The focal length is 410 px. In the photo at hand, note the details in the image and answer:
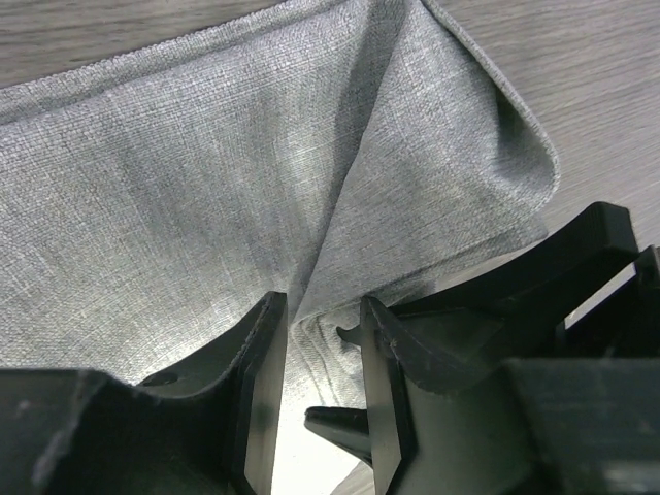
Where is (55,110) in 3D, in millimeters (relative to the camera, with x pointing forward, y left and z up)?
(106, 73, 37)

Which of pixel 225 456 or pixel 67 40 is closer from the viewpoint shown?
pixel 225 456

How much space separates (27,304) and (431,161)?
13.7 cm

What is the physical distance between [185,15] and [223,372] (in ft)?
0.316

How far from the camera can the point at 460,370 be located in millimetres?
74

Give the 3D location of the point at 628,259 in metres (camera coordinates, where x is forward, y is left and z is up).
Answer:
(0.116, -0.087, -0.003)

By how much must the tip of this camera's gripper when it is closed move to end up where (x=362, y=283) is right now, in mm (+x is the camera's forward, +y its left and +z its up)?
(8, -16, 5)

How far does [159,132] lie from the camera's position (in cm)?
12.1

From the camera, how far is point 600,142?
0.793 ft

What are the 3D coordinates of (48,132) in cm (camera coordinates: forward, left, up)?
(10.7, 7.6, 3.1)

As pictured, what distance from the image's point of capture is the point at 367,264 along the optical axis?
155 mm

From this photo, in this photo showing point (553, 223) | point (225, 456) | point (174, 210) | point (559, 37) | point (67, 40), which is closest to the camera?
point (225, 456)

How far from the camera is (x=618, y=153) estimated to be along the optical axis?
0.258 meters

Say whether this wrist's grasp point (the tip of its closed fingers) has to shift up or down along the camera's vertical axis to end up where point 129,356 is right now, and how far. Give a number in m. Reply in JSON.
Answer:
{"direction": "down", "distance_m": 0.022}

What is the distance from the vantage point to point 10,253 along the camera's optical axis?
0.116 meters

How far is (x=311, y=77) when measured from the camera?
136 mm

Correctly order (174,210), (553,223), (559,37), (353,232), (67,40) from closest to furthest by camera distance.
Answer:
1. (67,40)
2. (174,210)
3. (353,232)
4. (559,37)
5. (553,223)

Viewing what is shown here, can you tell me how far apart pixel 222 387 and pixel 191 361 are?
25 mm

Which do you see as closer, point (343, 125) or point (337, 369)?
point (343, 125)

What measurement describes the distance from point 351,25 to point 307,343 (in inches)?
5.32

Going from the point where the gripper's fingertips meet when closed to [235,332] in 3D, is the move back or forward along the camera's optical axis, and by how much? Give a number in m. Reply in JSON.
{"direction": "back", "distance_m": 0.049}

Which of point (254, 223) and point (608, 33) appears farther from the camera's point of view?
point (608, 33)

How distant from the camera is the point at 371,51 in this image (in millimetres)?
142

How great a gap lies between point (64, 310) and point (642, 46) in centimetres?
30.0

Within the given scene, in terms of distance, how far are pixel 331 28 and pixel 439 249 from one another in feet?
0.272

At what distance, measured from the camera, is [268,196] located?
0.483 feet

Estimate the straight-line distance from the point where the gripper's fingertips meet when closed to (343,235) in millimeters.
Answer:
26
